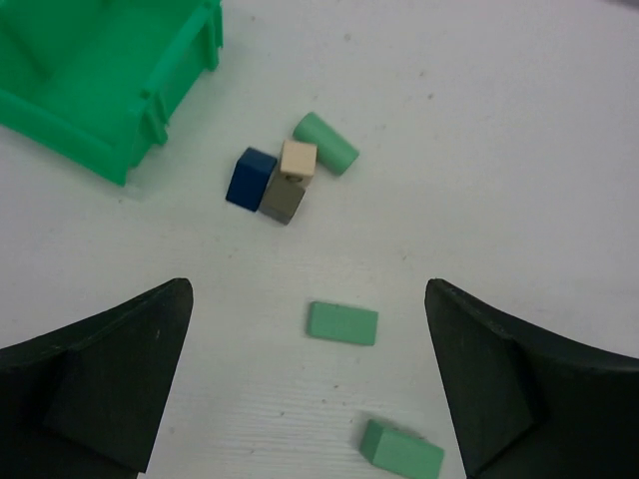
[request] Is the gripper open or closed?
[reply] It's open
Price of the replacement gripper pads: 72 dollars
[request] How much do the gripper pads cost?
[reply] 72 dollars
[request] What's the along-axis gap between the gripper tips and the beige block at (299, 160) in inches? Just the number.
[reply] 7.6
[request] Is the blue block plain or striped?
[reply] Plain
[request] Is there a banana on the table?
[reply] No, there isn't
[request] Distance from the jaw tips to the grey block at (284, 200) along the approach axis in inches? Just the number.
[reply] 6.4
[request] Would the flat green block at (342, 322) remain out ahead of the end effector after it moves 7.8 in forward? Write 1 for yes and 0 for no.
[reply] 0
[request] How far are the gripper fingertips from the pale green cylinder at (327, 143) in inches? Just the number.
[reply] 8.9
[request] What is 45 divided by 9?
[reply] It's 5
